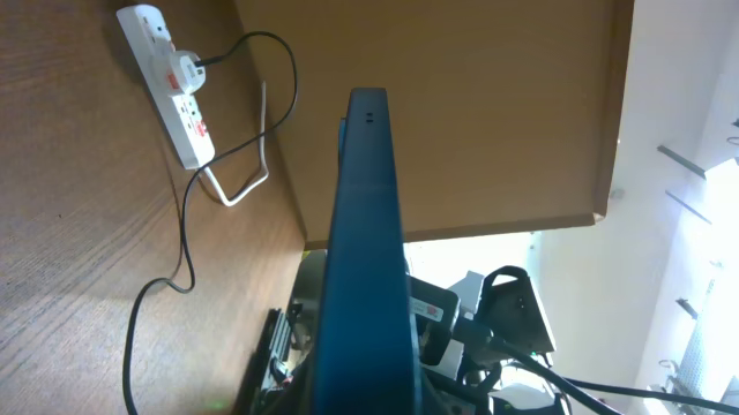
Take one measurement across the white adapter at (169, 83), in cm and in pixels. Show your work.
Physical span ≈ 7.3 cm
Edge pixels: (150, 92), (204, 69)
Apparent span = √((204 - 150)² + (92 - 69)²) = 59 px
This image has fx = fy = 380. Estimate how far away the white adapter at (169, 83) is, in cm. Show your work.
Depth = focal length · physical span / apparent span = 380 · 7.3 / 59 = 47.0 cm
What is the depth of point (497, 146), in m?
0.89
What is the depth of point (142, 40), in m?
0.44
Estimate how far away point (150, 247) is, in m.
0.43
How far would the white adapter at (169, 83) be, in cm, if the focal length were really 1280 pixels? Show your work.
Depth = focal length · physical span / apparent span = 1280 · 7.3 / 59 = 158.4 cm
